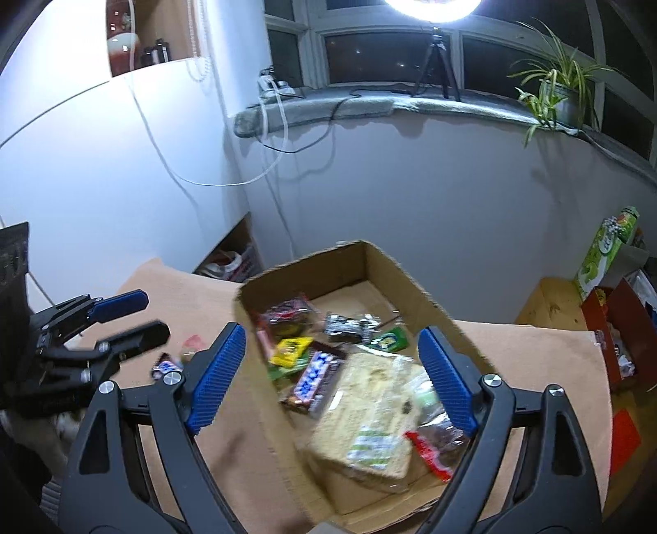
How much is the distance from pixel (295, 337) to pixel (354, 275)?
Options: 0.222 metres | 0.054 metres | 0.027 metres | 0.110 metres
Answer: 0.110 metres
How far is pixel (295, 337) from where the picture was taken?
Options: 0.121 metres | 0.565 metres | 0.056 metres | 0.261 metres
Answer: 0.261 metres
Which has the larger distance to the camera, pixel (503, 362) or pixel (462, 235)?
Options: pixel (503, 362) | pixel (462, 235)
Answer: pixel (462, 235)
I'd like to know the distance between pixel (482, 162) and pixel (507, 226).
Options: 0.190 metres | 0.309 metres
Answer: 0.190 metres
